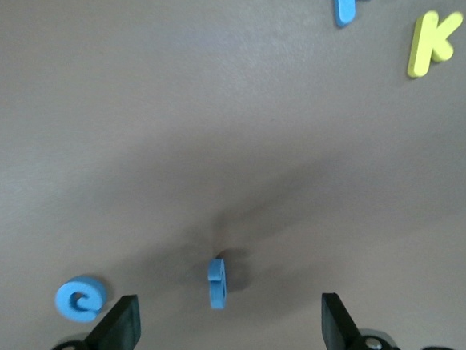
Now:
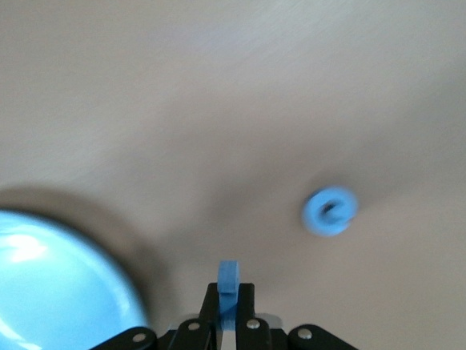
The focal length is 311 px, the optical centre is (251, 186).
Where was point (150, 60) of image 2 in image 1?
out of view
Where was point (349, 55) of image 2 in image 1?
[98, 154]
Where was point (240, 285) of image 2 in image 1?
on the gripper
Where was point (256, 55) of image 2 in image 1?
[13, 147]
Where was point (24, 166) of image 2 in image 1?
out of view
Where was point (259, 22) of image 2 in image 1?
[12, 118]
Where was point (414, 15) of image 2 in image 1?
[152, 125]
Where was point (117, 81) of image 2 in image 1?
out of view
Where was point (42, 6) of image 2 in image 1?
out of view
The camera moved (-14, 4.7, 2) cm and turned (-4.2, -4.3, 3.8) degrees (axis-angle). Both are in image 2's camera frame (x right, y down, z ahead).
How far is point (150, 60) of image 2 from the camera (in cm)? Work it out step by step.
Match in image 1: out of view, so can't triangulate
Depth ≈ 18.5 cm
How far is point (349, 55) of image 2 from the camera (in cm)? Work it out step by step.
Match in image 1: (98, 154)
Lens distortion: small
Corrected for the turn = (98, 154) rotated by (4.2, 4.3, -3.8) degrees = (122, 141)
Parallax in x = 122 − 349 = -227 px
Pixels from centre = 122 − 251 = -129 px
Depth = (focal length × move right − pixels from centre × move ahead) / parallax = (311 × (-14) − (-129) × 2) / (-227) = (-4354 − (-258)) / (-227) = -4096 / (-227) = 18.0 cm
